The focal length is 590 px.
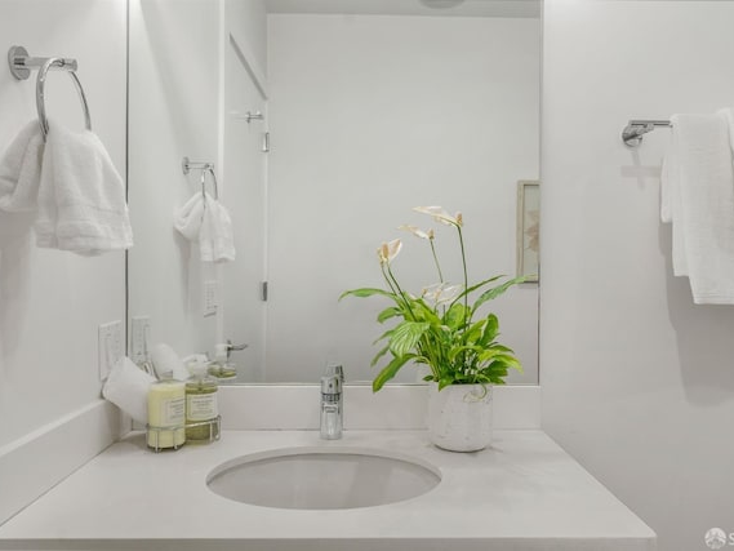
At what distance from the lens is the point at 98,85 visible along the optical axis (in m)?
1.18

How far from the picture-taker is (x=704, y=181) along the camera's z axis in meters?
1.26

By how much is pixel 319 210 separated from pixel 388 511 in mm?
732

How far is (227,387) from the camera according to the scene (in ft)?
4.53

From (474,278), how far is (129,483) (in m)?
0.83

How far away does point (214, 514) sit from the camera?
0.88 m

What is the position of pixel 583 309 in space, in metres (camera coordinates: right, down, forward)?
(0.51, 0.08, 1.39)

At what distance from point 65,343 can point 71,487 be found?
24 cm

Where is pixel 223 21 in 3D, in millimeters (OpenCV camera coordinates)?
(-341, -606, 1421)

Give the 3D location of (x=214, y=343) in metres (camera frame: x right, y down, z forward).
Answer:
(-0.36, 0.16, 1.42)

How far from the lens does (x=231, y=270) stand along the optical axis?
142 cm

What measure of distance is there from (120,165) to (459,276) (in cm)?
79

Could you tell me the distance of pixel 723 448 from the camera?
1.39 metres

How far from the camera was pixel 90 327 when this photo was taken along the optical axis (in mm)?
1145

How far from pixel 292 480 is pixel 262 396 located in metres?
0.24

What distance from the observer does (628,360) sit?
1387 mm

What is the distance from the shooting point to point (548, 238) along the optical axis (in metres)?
1.38

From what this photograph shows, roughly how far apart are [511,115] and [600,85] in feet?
0.75
